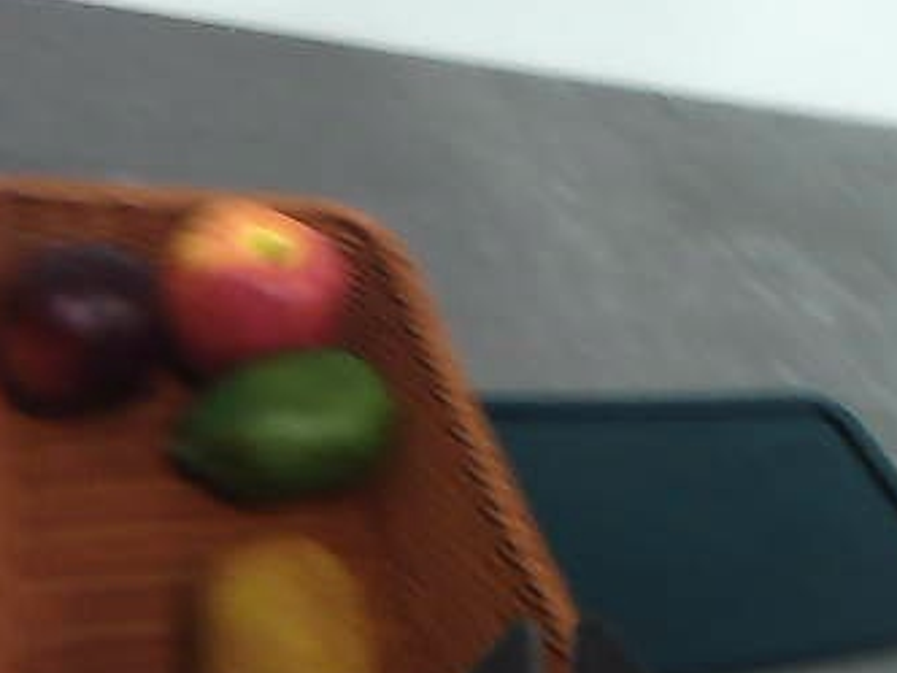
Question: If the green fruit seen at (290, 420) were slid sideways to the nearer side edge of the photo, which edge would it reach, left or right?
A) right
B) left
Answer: B

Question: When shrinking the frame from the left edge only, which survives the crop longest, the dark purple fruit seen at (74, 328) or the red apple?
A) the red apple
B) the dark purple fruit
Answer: A

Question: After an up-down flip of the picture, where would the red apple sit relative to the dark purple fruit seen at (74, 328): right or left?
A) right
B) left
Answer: A

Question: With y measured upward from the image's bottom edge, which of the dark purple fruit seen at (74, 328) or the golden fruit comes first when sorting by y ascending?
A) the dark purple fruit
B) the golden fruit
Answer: B

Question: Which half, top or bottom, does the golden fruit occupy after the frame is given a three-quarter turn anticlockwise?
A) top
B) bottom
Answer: A

